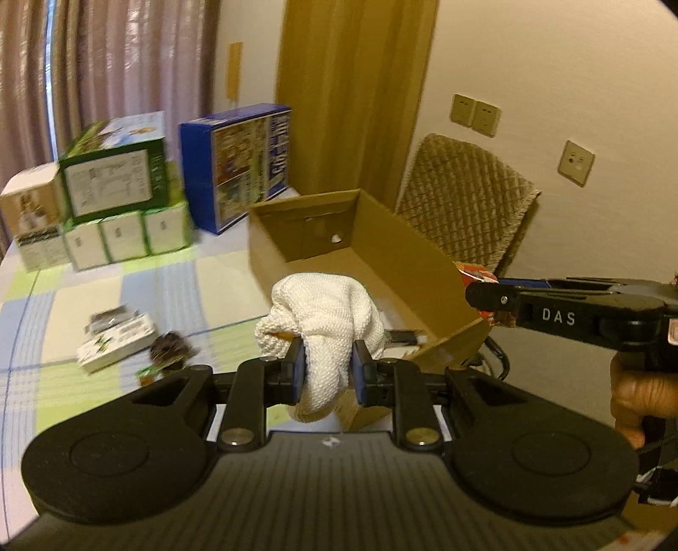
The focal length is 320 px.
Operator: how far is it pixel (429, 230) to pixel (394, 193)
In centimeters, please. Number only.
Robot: 24.8
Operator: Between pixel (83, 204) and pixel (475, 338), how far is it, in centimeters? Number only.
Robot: 64.9
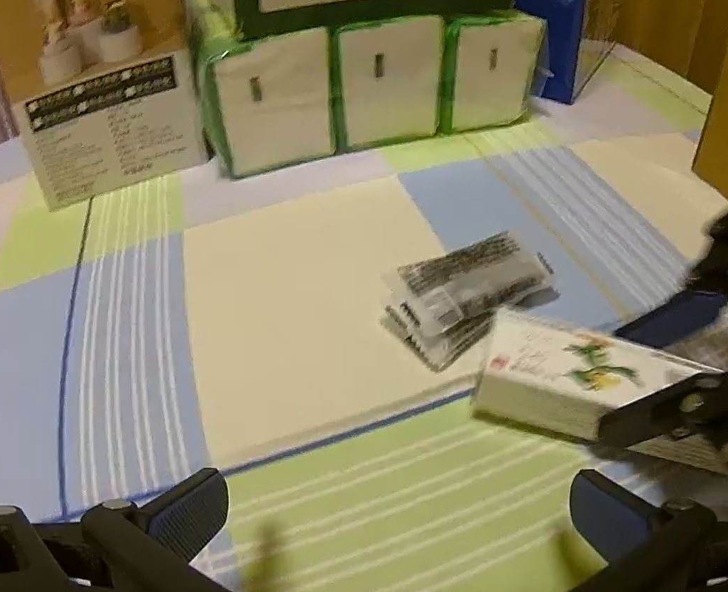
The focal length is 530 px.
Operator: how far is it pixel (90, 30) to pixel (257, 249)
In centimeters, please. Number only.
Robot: 19.1
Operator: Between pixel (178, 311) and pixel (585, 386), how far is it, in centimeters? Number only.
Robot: 20.4
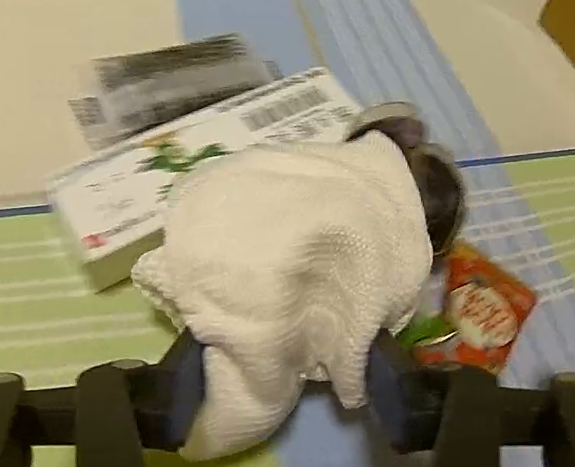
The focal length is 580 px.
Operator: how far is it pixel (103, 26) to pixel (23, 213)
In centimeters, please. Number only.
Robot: 12.2
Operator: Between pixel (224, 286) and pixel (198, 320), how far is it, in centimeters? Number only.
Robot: 1.1
